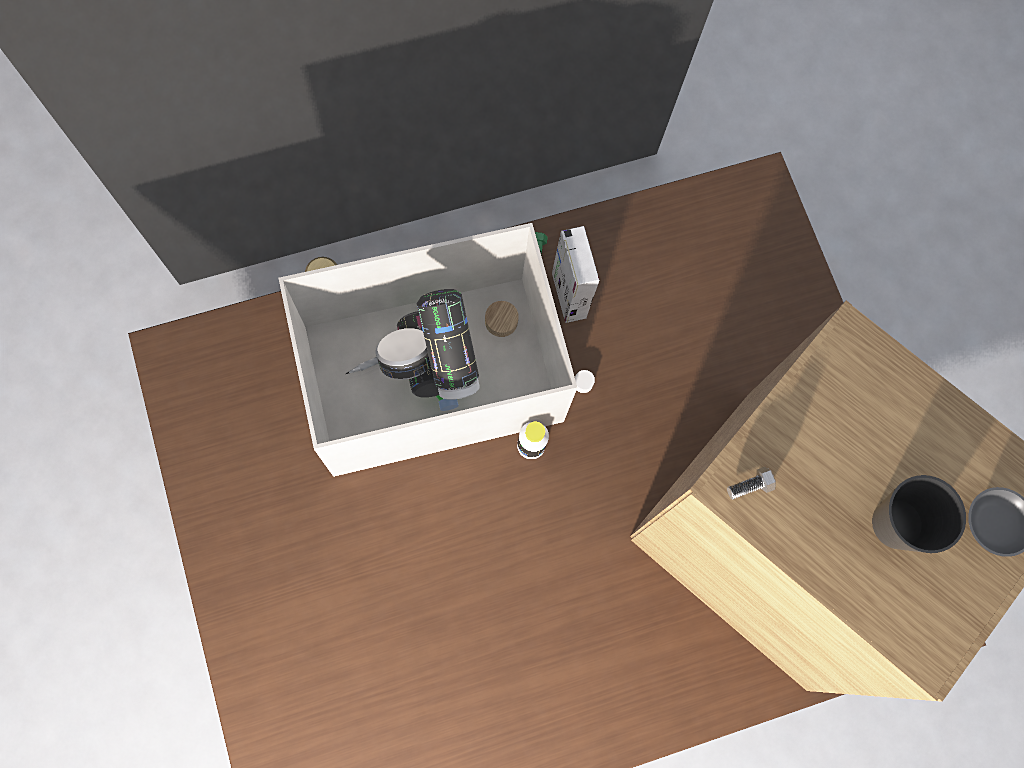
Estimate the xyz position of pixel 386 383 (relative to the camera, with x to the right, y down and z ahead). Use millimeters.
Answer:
(-205, -1, 1705)

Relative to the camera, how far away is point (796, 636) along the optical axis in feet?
4.550

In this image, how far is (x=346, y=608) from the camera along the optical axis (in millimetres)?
1613

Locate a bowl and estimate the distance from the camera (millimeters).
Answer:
[998,521], 1215 millimeters

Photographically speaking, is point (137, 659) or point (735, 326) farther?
point (137, 659)

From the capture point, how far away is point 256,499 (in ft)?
5.416

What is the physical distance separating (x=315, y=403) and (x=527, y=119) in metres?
0.901

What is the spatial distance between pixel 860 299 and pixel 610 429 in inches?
41.81

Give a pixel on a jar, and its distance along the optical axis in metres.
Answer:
(449, 343), 1.488 metres

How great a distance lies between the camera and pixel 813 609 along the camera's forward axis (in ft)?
4.026

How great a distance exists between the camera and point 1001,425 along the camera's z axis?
124.9 cm

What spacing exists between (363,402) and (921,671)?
3.022 ft

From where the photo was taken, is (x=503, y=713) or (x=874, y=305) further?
(x=874, y=305)

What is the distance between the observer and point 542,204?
251.3cm

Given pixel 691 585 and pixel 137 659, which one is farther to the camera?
pixel 137 659

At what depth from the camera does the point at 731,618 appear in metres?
1.585

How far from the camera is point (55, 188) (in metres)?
2.473

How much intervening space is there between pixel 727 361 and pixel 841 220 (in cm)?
97.5

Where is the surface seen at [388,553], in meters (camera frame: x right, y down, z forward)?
(-0.193, 0.265, 1.638)
